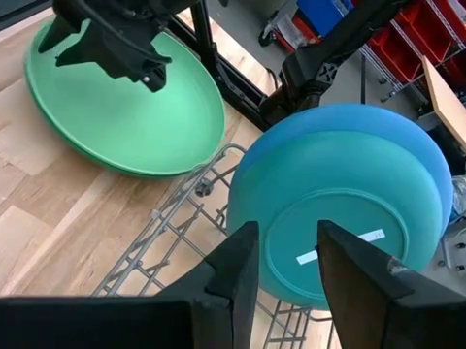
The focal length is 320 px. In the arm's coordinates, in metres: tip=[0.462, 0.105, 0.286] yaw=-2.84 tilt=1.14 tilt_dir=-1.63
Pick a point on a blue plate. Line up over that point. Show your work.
Blue plate: at (416, 145)
Where the gripper would land: (80, 344)
Gap right in the image ~ 0.198 m
Gap up in the image ~ 0.163 m
Image right, in the arm's axes = (cos(yaw), sin(yaw)) = (cos(-2.84), sin(-2.84)) = (-0.955, -0.297)
Image up, in the arm's axes = (-sin(yaw), cos(yaw)) = (0.297, -0.955)
Move = gap right * image right + gap up * image up = 0.198 * (-0.955, -0.297) + 0.163 * (0.297, -0.955) = (-0.141, -0.214) m
Goal = tip + move = (0.462, 0.105) + (-0.141, -0.214) = (0.321, -0.109) m
Distance to move = sqrt((-0.141)**2 + (-0.214)**2) = 0.256 m
Lined up before the move (within 0.02 m)? 0.256 >= 0.02, so no
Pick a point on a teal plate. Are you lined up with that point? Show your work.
Teal plate: at (354, 206)
Where the gripper would land: (80, 344)
Gap right in the image ~ 0.165 m
Gap up in the image ~ 0.110 m
Image right, in the arm's axes = (cos(yaw), sin(yaw)) = (cos(-2.84), sin(-2.84)) = (-0.955, -0.297)
Image up, in the arm's axes = (-sin(yaw), cos(yaw)) = (0.297, -0.955)
Move = gap right * image right + gap up * image up = 0.165 * (-0.955, -0.297) + 0.110 * (0.297, -0.955) = (-0.125, -0.154) m
Goal = tip + move = (0.462, 0.105) + (-0.125, -0.154) = (0.337, -0.049) m
Distance to move = sqrt((-0.125)**2 + (-0.154)**2) = 0.198 m
Lined up (within 0.02 m)? 0.198 >= 0.02, so no
